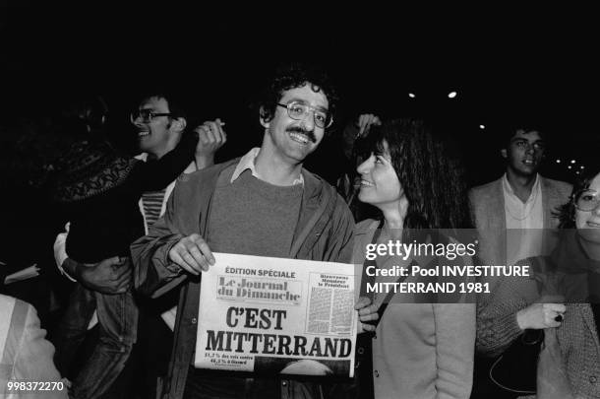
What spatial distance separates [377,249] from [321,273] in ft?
1.62

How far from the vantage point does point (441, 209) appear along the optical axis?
7.92ft

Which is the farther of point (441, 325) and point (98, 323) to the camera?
point (98, 323)

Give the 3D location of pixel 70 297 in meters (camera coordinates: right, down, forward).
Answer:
(-1.52, 0.65, 3.34)

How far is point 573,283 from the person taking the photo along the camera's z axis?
2416 mm

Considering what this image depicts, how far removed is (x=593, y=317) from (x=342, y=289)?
1.20 metres

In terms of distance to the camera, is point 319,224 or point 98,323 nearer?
point 319,224

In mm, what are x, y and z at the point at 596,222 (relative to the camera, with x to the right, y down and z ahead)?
(1505, 115, 2559)

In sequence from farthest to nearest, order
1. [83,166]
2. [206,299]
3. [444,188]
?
[83,166], [444,188], [206,299]

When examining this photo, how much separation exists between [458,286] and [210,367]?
1084 millimetres

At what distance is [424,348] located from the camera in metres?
2.18

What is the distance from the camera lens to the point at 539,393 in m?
2.37

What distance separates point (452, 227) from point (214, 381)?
4.28 feet

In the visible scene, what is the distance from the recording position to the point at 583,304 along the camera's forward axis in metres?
2.34

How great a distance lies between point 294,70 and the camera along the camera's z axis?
8.87 feet

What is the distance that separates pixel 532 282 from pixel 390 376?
3.21ft

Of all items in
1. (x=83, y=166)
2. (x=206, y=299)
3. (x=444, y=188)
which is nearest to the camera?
(x=206, y=299)

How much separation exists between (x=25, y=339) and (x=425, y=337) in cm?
154

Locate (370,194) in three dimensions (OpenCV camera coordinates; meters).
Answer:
(0.35, -0.02, 2.53)

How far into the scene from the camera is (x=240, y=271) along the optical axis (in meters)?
2.10

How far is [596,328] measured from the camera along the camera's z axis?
229 centimetres

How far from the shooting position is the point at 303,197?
8.30 ft
